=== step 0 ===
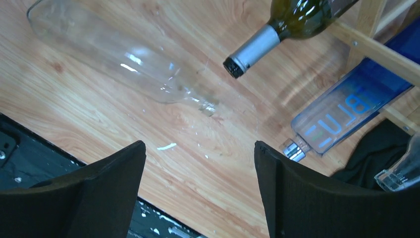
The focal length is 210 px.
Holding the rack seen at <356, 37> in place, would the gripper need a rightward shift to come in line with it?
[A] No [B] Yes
B
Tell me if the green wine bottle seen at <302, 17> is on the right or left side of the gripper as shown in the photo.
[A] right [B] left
A
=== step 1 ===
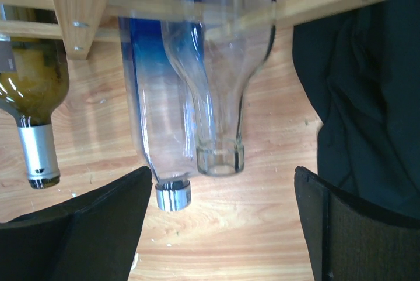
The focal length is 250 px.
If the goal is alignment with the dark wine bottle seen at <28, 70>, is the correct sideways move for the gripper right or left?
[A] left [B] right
A
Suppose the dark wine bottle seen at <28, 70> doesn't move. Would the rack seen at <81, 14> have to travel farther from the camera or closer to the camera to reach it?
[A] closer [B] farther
B
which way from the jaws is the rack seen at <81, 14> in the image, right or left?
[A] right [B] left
B
